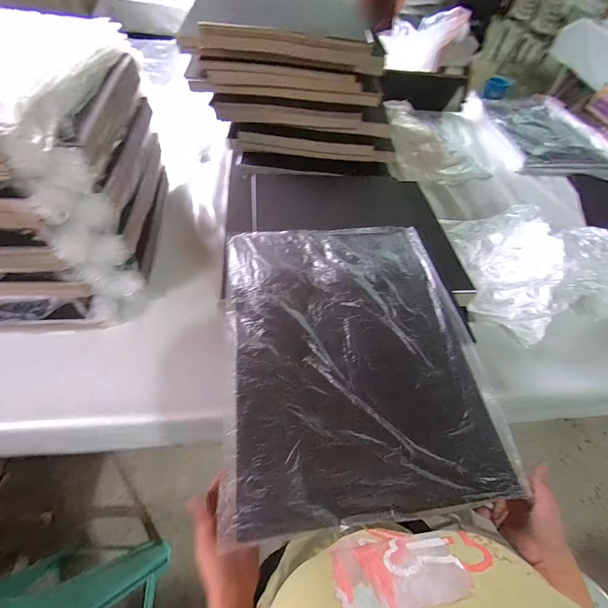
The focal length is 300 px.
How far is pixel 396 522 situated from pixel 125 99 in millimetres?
811

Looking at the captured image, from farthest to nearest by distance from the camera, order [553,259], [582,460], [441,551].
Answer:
[582,460] > [553,259] > [441,551]

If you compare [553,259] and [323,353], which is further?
[553,259]

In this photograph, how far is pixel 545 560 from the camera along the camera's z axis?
376 millimetres

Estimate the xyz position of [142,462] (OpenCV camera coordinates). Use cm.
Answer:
(-61.4, 60.1, 114.1)

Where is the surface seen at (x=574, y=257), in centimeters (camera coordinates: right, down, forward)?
(56.2, -9.7, 62.5)

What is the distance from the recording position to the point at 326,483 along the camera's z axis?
0.383m

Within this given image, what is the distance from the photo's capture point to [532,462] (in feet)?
4.440

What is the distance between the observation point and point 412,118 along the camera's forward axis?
3.434 feet

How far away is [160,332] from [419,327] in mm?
522

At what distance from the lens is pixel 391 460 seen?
0.414 metres

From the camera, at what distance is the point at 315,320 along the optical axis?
1.701 ft

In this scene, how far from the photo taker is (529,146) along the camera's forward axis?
3.574 ft

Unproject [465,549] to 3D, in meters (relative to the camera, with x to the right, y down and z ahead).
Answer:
(0.132, 0.201, 0.247)

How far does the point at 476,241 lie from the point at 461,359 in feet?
1.366

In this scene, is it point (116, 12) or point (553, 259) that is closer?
point (553, 259)

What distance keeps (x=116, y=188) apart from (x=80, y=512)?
3.992 feet

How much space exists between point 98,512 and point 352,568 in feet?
4.027

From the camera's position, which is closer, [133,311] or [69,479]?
[133,311]

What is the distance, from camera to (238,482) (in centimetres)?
36.6

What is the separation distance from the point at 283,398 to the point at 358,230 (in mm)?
394

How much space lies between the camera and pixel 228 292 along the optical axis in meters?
0.531

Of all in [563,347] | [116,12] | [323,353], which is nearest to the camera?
[323,353]
